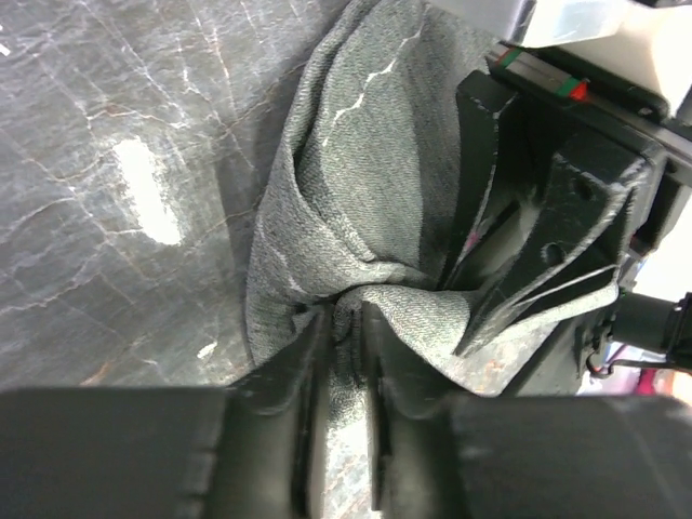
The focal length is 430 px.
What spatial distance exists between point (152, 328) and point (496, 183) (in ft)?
0.435

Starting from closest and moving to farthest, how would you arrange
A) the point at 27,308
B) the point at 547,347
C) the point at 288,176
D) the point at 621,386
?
the point at 27,308, the point at 288,176, the point at 547,347, the point at 621,386

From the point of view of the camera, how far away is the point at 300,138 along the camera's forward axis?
0.142 meters

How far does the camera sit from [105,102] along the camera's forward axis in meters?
0.105

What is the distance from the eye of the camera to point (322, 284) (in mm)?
147

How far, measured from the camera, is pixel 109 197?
0.110m

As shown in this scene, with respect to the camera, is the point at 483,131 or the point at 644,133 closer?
the point at 644,133

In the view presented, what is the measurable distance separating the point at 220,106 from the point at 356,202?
65 mm

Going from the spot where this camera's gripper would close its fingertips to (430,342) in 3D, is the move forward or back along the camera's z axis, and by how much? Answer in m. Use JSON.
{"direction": "forward", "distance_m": 0.026}

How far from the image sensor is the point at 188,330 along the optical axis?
13.4cm

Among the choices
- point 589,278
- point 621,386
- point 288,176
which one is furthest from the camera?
point 621,386

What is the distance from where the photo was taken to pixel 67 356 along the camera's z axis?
0.111 meters

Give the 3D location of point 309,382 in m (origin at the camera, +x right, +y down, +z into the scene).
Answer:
(-0.008, 0.024, 0.083)

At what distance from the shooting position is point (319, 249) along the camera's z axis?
14.0 cm

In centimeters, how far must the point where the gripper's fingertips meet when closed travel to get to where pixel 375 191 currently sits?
5.7

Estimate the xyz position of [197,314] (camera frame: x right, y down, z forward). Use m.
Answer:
(-0.049, 0.017, 0.135)

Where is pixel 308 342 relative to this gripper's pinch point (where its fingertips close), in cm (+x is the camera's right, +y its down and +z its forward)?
(-0.9, 0.2, -4.2)

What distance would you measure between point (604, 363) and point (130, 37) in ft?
1.847

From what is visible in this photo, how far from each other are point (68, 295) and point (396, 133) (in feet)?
0.434

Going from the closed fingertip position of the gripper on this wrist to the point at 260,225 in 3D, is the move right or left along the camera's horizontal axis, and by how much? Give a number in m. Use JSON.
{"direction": "left", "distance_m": 0.029}

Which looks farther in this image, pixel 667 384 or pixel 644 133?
pixel 667 384

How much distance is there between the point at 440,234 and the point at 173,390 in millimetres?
193

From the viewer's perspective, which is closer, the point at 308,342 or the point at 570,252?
the point at 308,342

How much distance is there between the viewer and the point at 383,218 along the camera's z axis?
18.5 cm

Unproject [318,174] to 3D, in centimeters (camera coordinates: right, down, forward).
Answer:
(-1.1, -2.9, 14.2)

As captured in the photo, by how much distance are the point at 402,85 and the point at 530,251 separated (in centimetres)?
8.5

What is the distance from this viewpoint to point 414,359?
9.5cm
